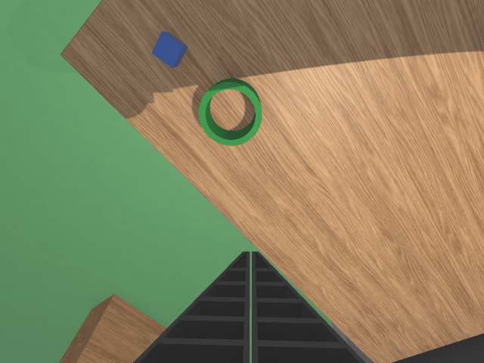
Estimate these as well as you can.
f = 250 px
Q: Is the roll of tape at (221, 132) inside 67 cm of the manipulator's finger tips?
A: yes
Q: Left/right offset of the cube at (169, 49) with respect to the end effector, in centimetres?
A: About 11.6 cm to the left.
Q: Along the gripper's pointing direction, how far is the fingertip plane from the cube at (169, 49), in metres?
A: Around 0.313 m forward.
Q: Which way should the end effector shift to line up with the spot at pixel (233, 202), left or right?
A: Left, as far as I can tell.
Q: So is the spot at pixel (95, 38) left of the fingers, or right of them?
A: Pretty sure it's left.
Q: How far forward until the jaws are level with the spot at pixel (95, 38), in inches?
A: Something like 13.7 in.
